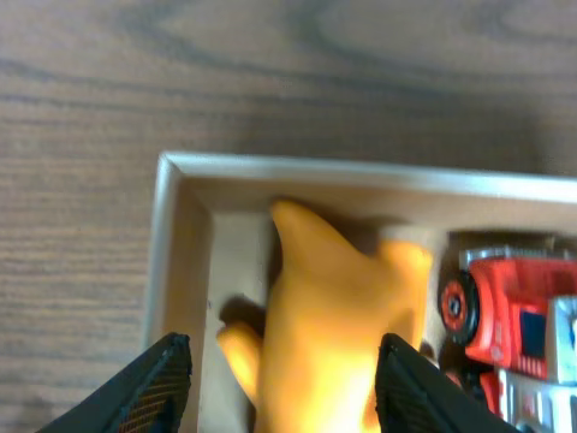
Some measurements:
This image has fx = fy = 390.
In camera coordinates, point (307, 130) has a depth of 0.218 m.
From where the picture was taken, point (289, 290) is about 0.140 m away.
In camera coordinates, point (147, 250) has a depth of 0.203 m.
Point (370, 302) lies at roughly 0.136 m from the camera.
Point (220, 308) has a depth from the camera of 0.199 m.
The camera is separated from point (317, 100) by 0.221 m.
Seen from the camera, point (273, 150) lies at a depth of 0.216 m.
